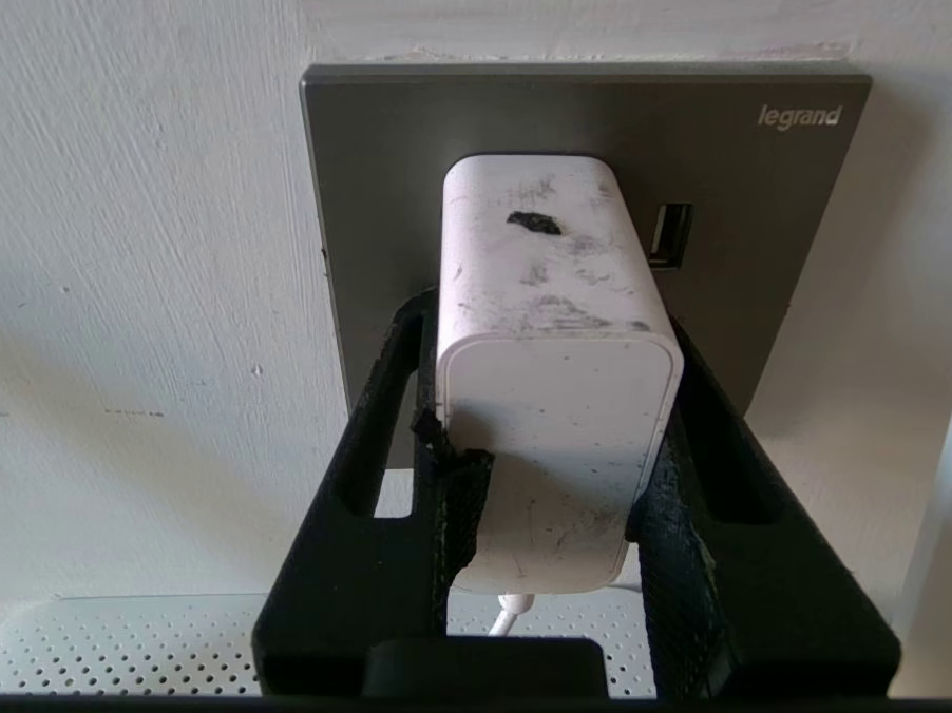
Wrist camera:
### Drawing a vertical divider line midway between the dark grey square wall socket and the white adapter, which side of it is the white adapter on, left or right? Return JSON.
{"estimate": "left"}

### If the dark grey square wall socket were pushed directly away from the white adapter, would it move to the left or right in the image? Return JSON.
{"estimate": "right"}

### Once the picture is rotated 180 degrees, which would have the smaller top-origin y pixel value, the dark grey square wall socket or the white adapter? Return JSON.
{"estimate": "the white adapter"}

### For a loop over y counting down from height-1 in top-left-origin pixel coordinates, which is reached first, the white adapter or the dark grey square wall socket? Return JSON.
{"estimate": "the white adapter"}

